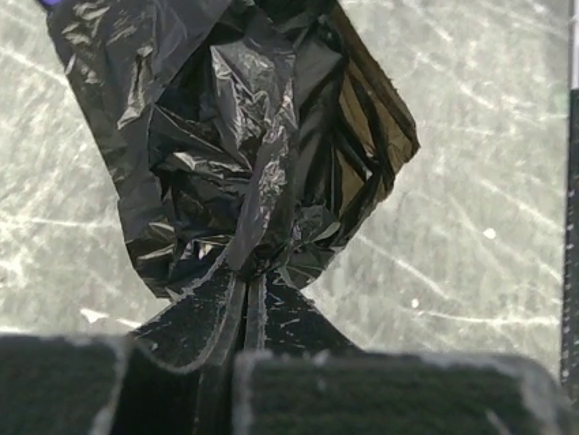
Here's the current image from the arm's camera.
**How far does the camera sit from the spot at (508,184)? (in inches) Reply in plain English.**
It's 21.7in away.

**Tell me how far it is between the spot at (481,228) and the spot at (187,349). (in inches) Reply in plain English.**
It comes to 19.7in.

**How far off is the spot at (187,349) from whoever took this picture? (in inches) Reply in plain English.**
I'd estimate 3.0in.

